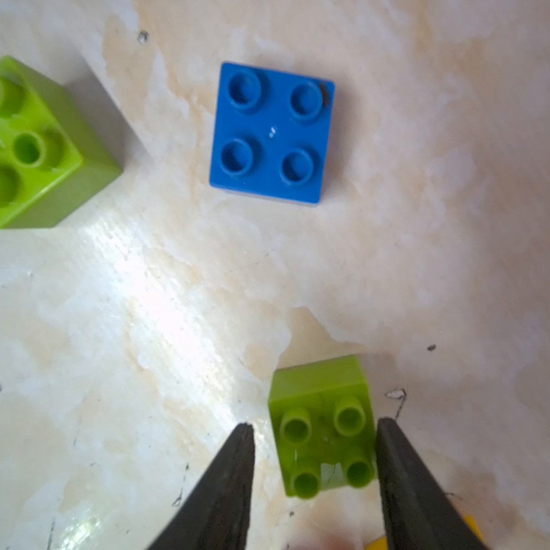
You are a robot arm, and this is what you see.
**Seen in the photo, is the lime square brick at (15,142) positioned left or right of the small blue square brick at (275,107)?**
left

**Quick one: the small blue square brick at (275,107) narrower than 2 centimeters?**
No

